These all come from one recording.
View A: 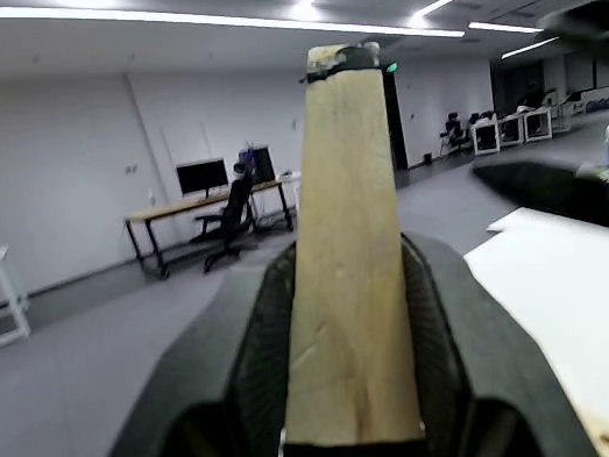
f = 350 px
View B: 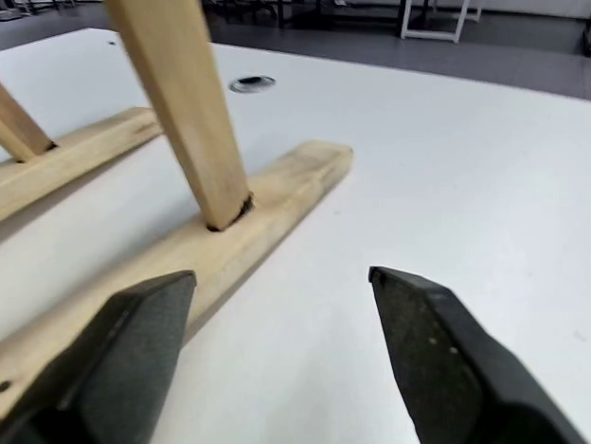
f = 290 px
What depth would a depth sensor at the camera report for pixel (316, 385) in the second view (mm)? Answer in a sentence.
It's 118 millimetres away.
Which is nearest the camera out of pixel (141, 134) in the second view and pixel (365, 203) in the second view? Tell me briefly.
Should be pixel (365, 203) in the second view.
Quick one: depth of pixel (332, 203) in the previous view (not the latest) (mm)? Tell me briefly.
Estimated at 93 millimetres.
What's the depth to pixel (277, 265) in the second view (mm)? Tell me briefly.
165 millimetres from the camera.
